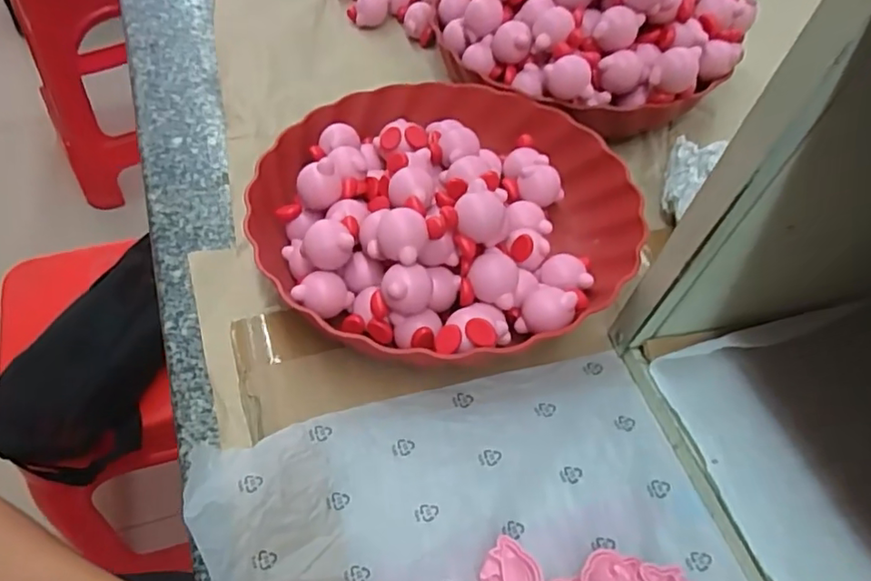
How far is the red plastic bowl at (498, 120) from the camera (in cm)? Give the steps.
Endpoints: (243, 224), (645, 224)
Real size ≈ 26.3 cm
Apparent size = 645 - 243 = 402 px
Focal length ≈ 580 px
Depth = focal length * real size / apparent size = 580 * 26.3 / 402 = 37.9 cm
